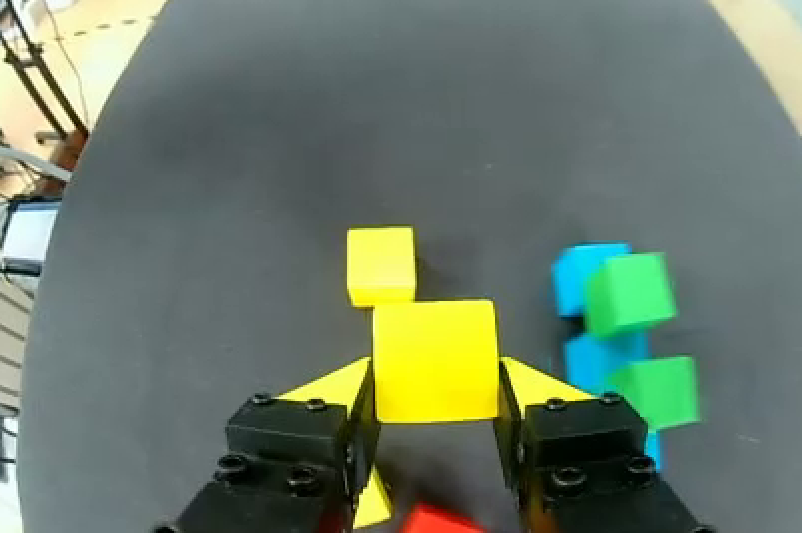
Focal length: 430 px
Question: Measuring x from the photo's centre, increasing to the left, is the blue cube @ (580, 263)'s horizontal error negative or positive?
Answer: Negative.

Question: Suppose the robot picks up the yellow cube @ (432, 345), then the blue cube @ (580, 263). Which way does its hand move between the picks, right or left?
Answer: Right.

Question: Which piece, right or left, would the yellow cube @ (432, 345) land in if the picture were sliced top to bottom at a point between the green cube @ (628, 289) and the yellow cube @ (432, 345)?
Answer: Left.

